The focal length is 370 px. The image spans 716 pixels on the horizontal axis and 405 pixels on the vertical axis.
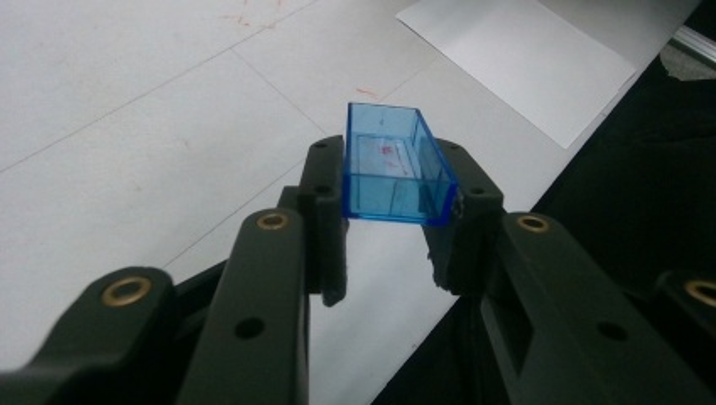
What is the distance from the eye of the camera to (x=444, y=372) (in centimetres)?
16.7

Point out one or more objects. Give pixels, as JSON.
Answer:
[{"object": "clear blue cap", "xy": [392, 166]}]

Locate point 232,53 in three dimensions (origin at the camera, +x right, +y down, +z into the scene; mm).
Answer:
(-79, -94, 229)

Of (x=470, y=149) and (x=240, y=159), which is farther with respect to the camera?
(x=470, y=149)

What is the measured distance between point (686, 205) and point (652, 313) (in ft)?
0.625

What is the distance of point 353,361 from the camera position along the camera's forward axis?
0.530 feet

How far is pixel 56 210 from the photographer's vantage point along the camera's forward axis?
0.174 m

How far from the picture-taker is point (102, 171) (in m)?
0.185

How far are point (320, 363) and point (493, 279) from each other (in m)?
0.103

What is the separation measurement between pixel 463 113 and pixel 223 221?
0.156m

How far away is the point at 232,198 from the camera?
0.615 ft

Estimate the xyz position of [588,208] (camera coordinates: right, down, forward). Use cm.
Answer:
(13.8, 0.3, 21.8)

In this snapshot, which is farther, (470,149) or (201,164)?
(470,149)

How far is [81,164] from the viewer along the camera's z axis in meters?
0.185

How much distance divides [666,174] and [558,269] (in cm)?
21.3

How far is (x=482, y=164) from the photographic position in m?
0.214

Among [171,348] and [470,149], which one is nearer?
[171,348]

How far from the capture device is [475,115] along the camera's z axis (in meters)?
0.231
